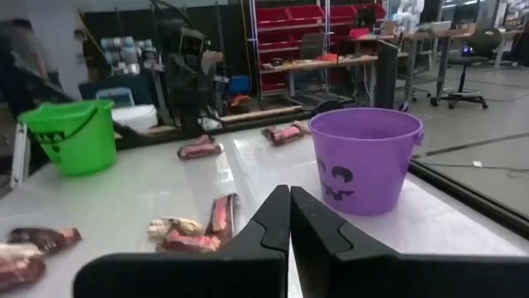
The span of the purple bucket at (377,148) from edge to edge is 11 cm.
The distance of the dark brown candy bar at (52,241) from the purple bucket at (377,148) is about 42 cm.
